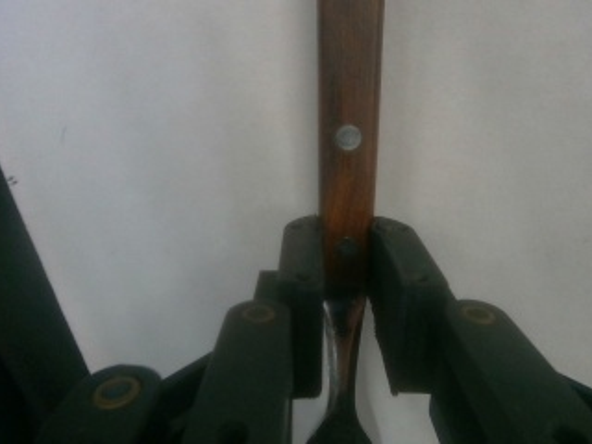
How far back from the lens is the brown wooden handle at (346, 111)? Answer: about 0.080 m
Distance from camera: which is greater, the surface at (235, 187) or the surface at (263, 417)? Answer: the surface at (235, 187)
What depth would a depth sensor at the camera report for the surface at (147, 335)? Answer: about 0.126 m
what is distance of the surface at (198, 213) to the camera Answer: about 0.123 m
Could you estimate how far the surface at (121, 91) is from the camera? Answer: about 0.123 m
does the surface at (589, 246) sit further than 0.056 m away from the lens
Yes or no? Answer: yes
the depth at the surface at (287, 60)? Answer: about 0.118 m
